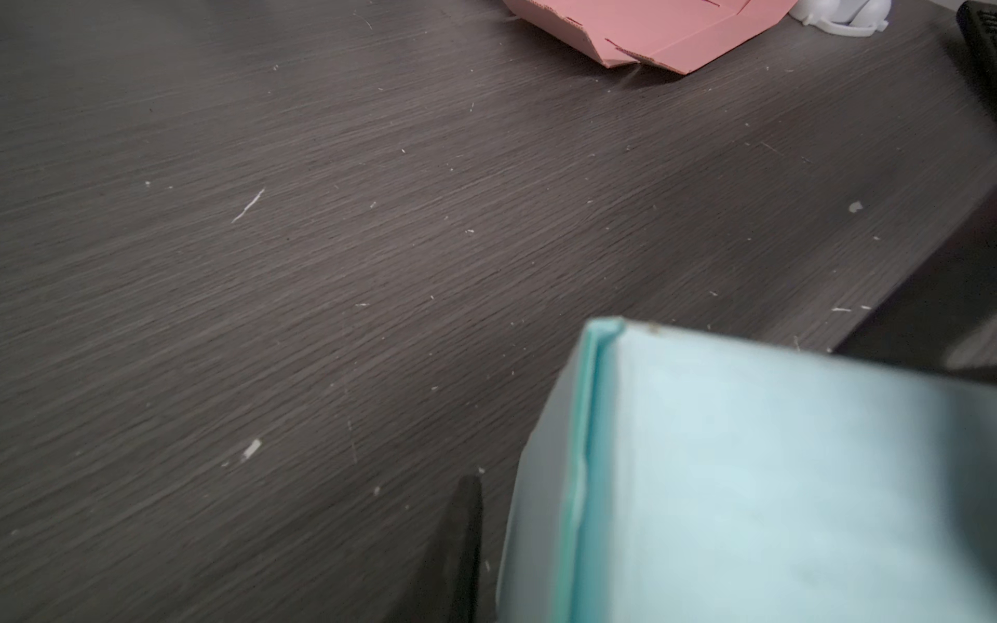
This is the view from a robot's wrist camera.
Which way and how far, horizontally and vertically, to line the fingers up with the light blue paper box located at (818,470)?

Right by 4.6 cm, up by 4.3 cm

